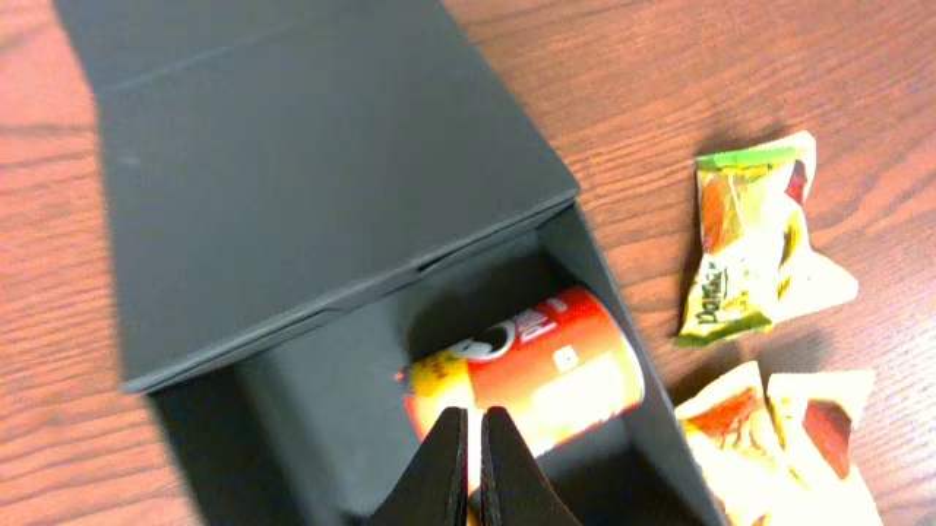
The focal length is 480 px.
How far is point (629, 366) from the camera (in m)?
0.212
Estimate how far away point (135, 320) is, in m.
0.192
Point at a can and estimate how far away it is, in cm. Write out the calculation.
Pixel: (547, 366)
Opposite edges: (491, 326), (552, 446)
Apparent size = sqrt((552 - 491)^2 + (446 - 326)^2) = 135 px
Physical size: about 6.0 cm
Depth = focal length * physical size / apparent size = 480 * 6.0 / 135 = 21.3 cm
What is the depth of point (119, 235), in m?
0.209
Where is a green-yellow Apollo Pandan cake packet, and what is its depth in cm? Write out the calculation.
Pixel: (768, 282)
Opposite edges: (728, 153), (770, 326)
Apparent size = sqrt((770 - 728)^2 + (326 - 153)^2) = 178 px
Physical size: about 10.5 cm
Depth = focal length * physical size / apparent size = 480 * 10.5 / 178 = 28.3 cm
